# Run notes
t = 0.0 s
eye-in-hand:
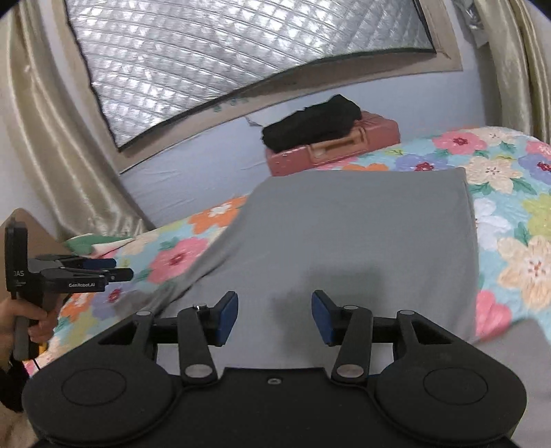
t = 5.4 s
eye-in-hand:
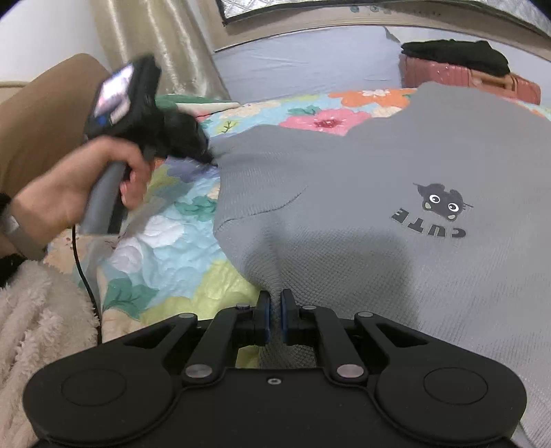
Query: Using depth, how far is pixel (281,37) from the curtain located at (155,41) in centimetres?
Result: 44
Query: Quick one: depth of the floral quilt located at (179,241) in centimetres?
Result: 24
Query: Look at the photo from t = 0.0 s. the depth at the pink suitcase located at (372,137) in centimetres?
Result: 66
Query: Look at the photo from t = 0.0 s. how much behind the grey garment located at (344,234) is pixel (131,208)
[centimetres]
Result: 62
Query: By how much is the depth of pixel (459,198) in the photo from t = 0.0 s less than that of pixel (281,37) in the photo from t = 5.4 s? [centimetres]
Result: 33
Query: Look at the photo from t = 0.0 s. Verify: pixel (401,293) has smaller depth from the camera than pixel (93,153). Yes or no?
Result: yes
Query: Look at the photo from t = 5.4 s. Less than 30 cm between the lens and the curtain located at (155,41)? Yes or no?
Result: no
